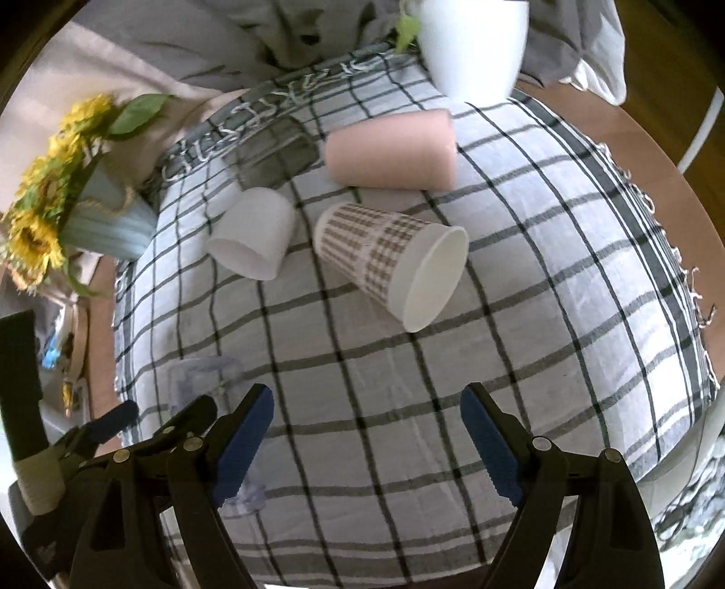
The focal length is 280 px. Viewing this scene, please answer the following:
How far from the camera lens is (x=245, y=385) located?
0.22 metres

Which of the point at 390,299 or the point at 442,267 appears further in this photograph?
the point at 442,267

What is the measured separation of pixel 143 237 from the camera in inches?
12.76

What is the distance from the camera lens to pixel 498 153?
0.22 metres

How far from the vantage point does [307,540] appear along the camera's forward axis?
0.17 metres

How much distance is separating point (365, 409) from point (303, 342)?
0.07m

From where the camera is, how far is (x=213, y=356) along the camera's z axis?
0.24m

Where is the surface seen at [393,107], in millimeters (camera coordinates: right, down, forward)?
(34, -251, 276)

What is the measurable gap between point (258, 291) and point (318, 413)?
123mm

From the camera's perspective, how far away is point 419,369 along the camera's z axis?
191 millimetres

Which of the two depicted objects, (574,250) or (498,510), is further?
(574,250)

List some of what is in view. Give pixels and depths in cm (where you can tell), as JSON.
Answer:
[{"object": "pink cup", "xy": [389, 151], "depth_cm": 18.8}, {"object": "wooden table", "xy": [653, 150]}, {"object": "white plant pot", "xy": [471, 41]}, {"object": "checked paper cup", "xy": [389, 258], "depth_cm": 15.2}, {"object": "dark clear cup", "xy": [271, 156]}, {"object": "white cup", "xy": [252, 233], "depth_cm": 19.3}]

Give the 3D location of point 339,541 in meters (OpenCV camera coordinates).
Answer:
(-0.021, 0.182, 0.165)

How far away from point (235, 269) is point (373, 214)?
0.478ft

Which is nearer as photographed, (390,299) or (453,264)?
(390,299)

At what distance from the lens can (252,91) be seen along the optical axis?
0.31 meters

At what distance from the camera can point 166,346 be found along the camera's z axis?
10.31 inches

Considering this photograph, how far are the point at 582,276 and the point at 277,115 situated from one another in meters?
0.43
